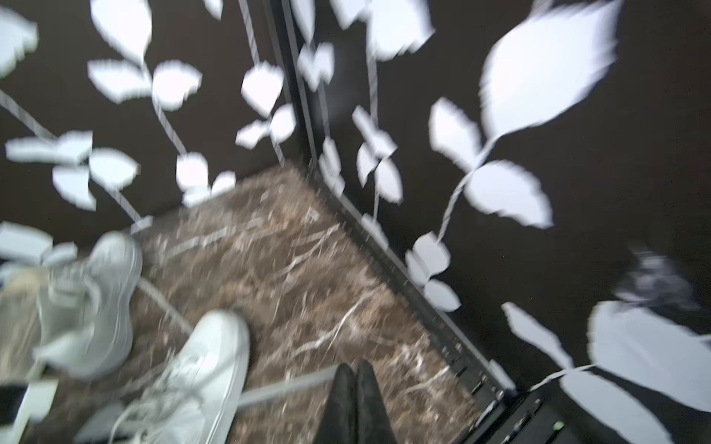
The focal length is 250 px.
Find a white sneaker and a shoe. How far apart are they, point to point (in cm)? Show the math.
White sneaker: at (183, 410), depth: about 31.8 cm
Shoe: at (85, 296), depth: about 41.8 cm
Difference across the image: about 25.8 cm
Depth difference = 41.8 - 31.8 = 10.0 cm
Total distance = sqrt(difference across the image^2 + depth difference^2) = sqrt(25.8^2 + 10.0^2) = 27.7 cm
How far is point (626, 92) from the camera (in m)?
0.17
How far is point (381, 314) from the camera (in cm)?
45.7
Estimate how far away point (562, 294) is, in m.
0.27
